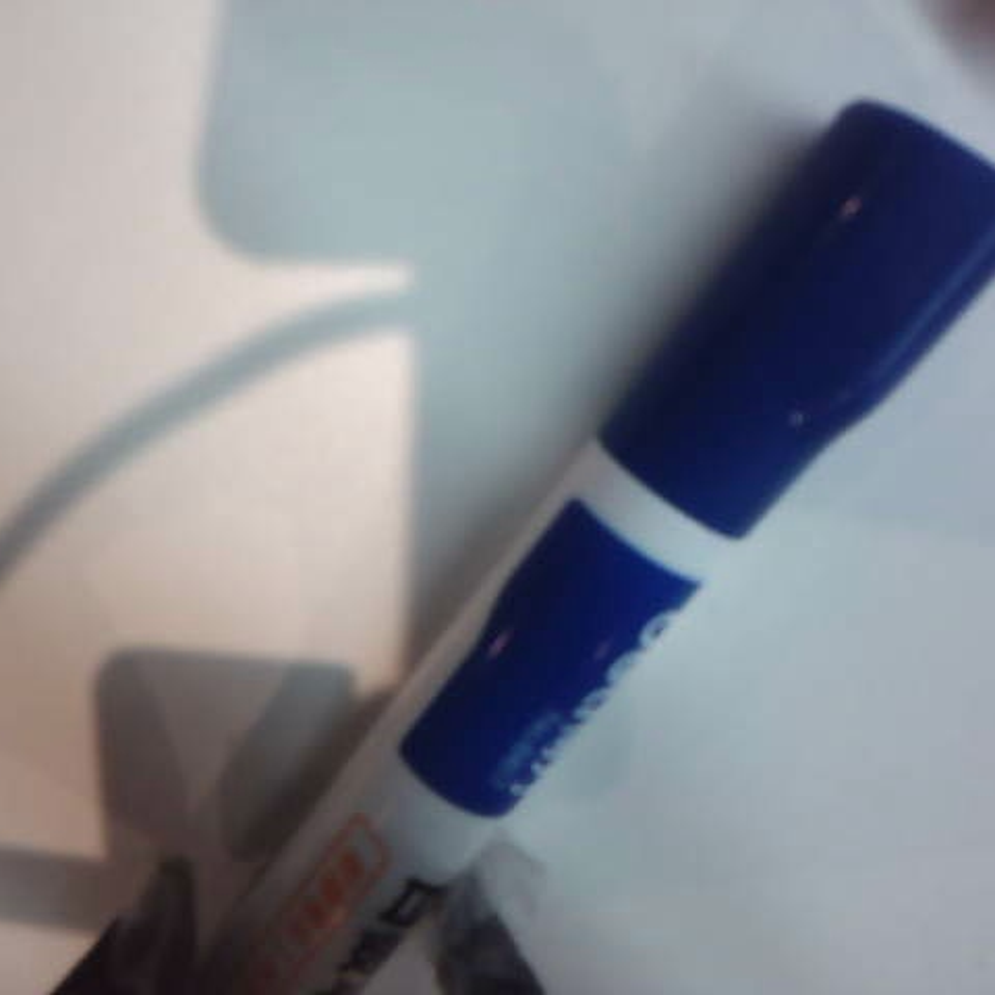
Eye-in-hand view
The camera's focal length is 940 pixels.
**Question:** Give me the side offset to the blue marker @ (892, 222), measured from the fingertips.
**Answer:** About 42 millimetres to the right, I think.

